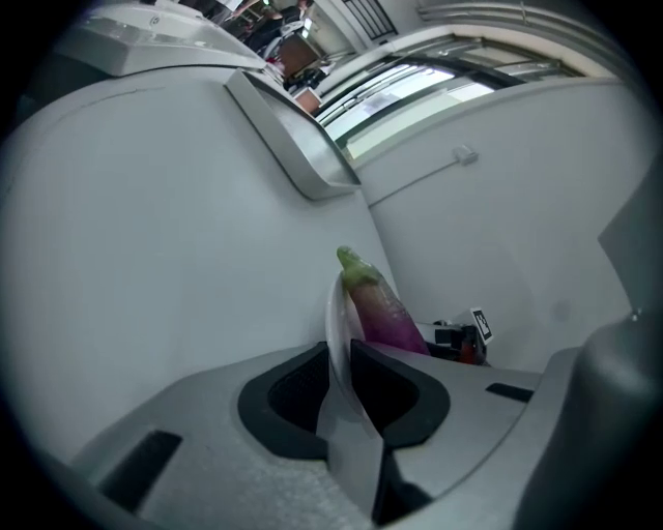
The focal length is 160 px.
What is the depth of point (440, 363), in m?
0.065
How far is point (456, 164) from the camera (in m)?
0.477
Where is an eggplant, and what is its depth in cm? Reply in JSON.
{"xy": [382, 308], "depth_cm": 11.6}
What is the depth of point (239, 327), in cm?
9.1
